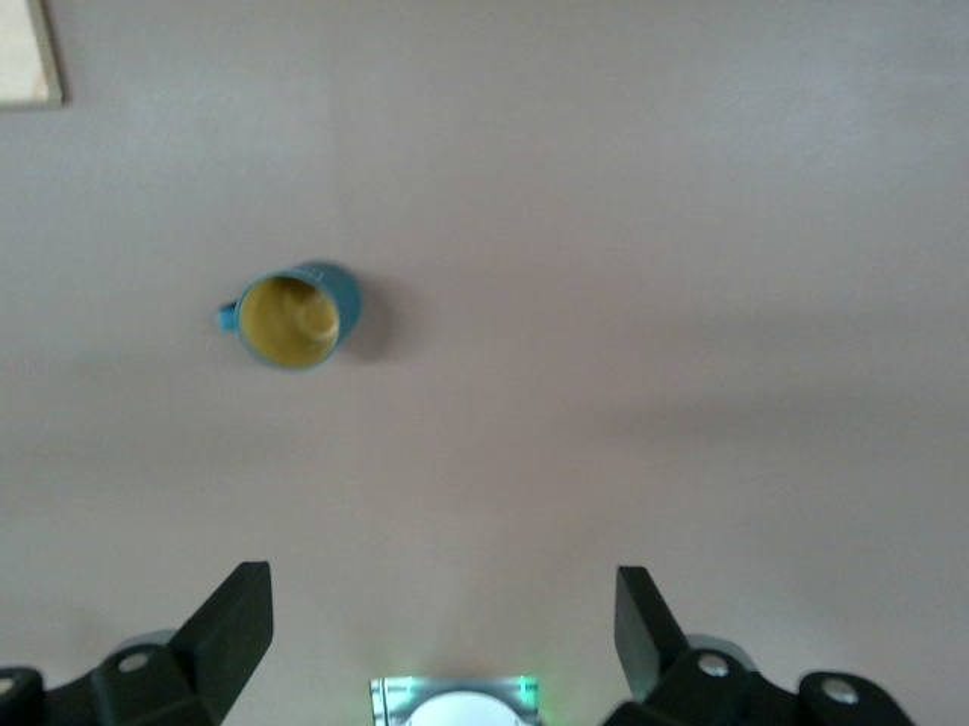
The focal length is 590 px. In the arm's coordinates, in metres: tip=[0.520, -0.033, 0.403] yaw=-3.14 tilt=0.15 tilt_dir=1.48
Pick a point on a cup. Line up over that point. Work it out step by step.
Cup: pixel (294, 313)
Going straight down, the gripper lands at: (478, 316)
Gap right in the picture ≈ -0.172 m
Gap up in the picture ≈ 0.006 m
Picture right, in the arm's axes = (cos(yaw), sin(yaw)) = (cos(-3.14), sin(-3.14)) = (-1.000, -0.002)
Picture up, in the arm's axes = (-sin(yaw), cos(yaw)) = (0.002, -1.000)
Move = gap right × picture right + gap up × picture up = -0.172 × (-1.000, -0.002) + 0.006 × (0.002, -1.000) = (0.172, -0.006) m
Goal = tip + move = (0.520, -0.033) + (0.172, -0.006) = (0.692, -0.039) m
Length of the move = √(0.172² + (-0.006)²) = 0.172 m
Lined up before the move (within 0.02 m)? 0.172 ≥ 0.02, so no
